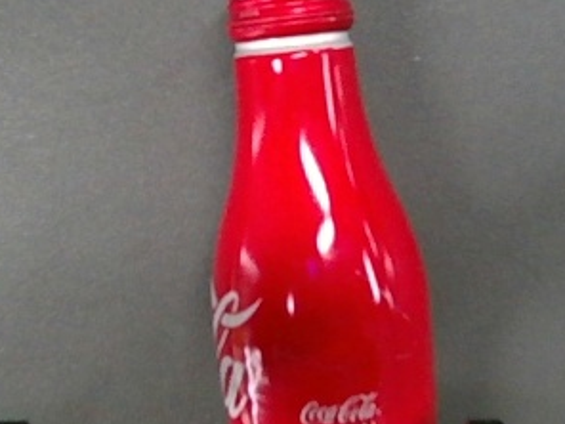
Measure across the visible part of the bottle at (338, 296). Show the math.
Physical size ~ 4.8 cm
Opposite edges: (213, 306), (426, 289)
Size in the image = sqrt((426 - 213)**2 + (306 - 289)**2) = 214 px
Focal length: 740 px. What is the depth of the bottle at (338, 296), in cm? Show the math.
Distance = focal length * physical size / size in the image = 740 * 4.8 / 214 = 16.6 cm
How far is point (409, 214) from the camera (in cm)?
19.9
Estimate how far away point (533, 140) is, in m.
0.194
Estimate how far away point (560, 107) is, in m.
0.192
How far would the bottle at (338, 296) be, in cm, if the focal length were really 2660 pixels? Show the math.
Distance = focal length * physical size / size in the image = 2660 * 4.8 / 214 = 59.7 cm
